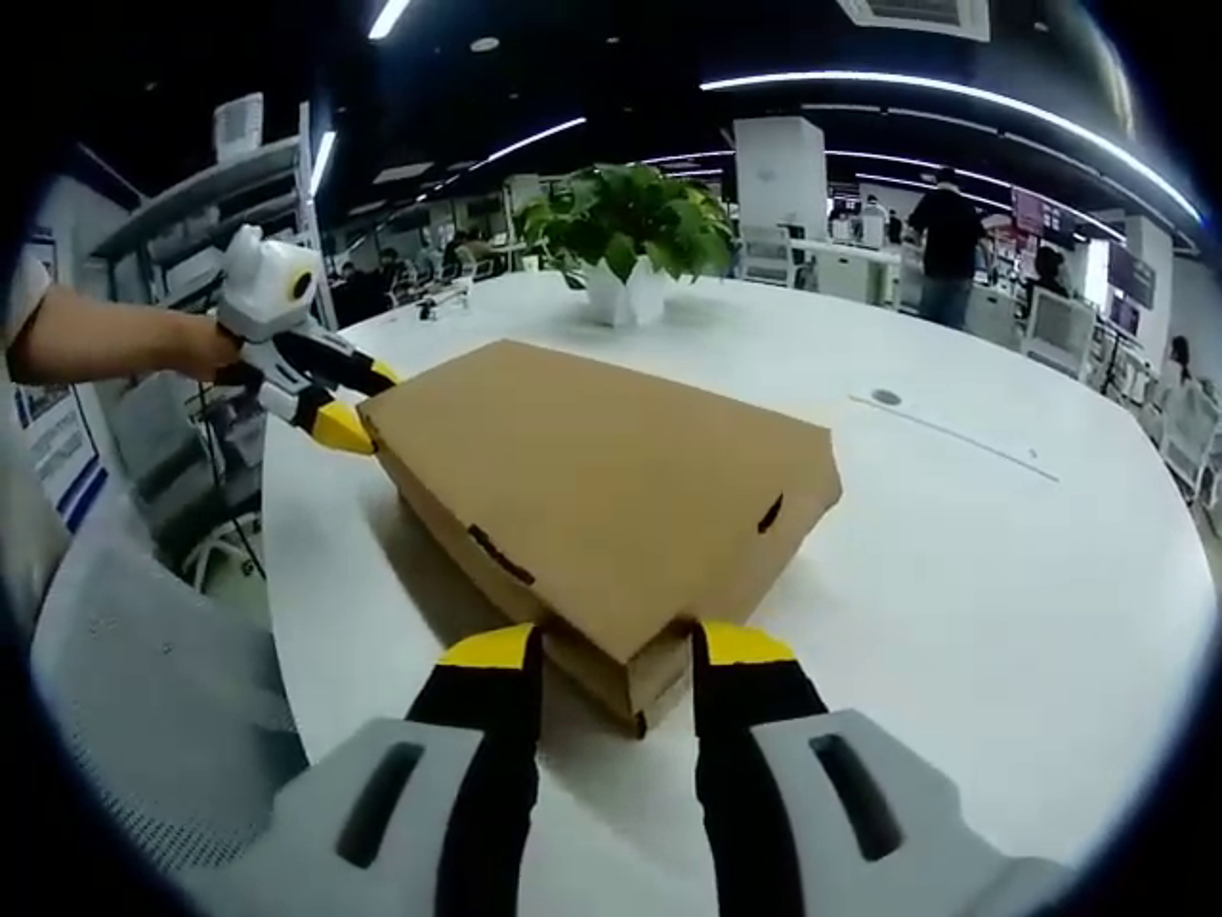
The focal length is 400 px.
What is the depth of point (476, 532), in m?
0.14
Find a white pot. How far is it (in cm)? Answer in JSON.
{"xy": [646, 297], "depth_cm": 66.7}
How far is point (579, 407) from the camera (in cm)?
21.0
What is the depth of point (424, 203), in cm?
510.9
